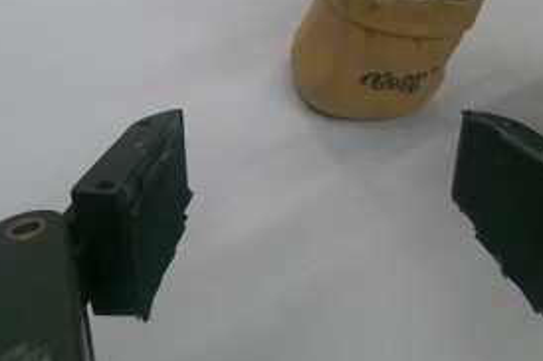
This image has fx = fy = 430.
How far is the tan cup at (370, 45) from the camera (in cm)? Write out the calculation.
Actual span ~ 7.7 cm
Edge pixels: (299, 25), (444, 66)
Apparent span = sqrt((444 - 299)**2 + (66 - 25)**2) = 151 px
Distance from the camera = focal length * actual span / apparent span = 430 * 7.7 / 151 = 21.9 cm
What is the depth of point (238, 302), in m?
0.163
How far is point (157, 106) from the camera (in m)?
0.224
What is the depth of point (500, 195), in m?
0.086
